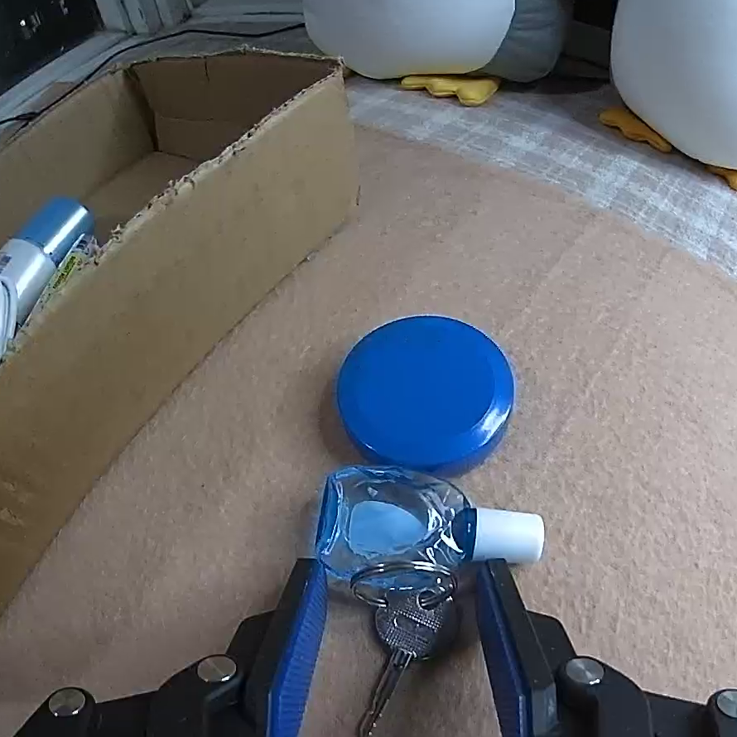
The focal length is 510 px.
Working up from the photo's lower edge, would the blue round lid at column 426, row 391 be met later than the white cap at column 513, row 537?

Yes

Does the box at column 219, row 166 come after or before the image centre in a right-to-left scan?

After

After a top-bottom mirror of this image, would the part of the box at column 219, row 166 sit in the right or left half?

Left

